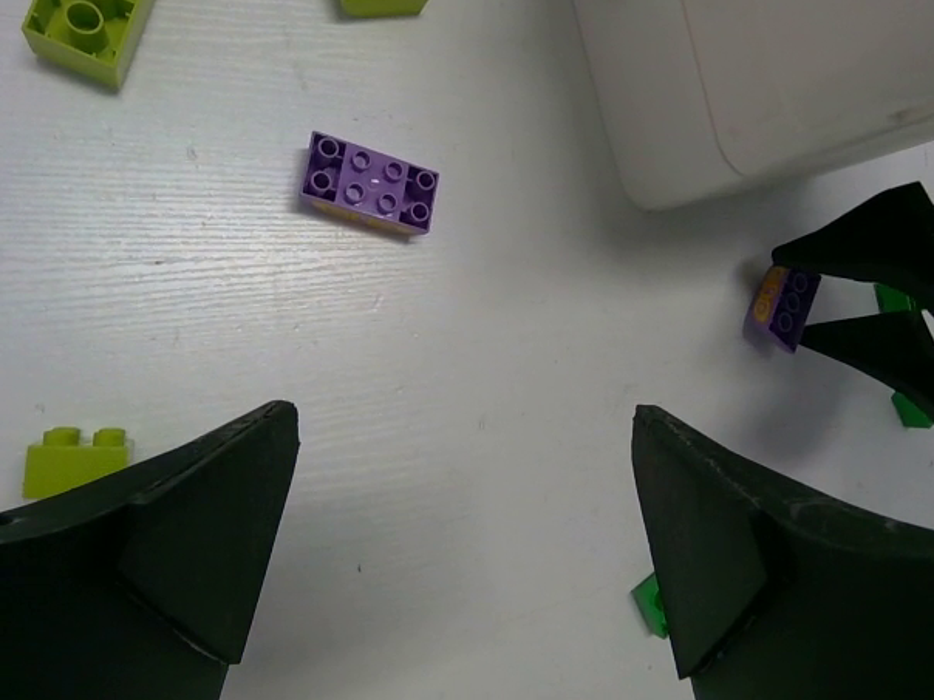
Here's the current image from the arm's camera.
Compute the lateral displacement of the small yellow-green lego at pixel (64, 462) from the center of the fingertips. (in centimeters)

14.8cm left

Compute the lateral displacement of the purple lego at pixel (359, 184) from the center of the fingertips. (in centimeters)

5.3cm left

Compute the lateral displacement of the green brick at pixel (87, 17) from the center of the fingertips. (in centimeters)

15.5cm left

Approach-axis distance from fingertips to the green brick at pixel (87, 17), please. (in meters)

0.174m

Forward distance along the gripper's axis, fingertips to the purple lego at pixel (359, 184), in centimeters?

15.6cm

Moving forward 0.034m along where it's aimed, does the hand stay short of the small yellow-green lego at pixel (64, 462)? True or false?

false

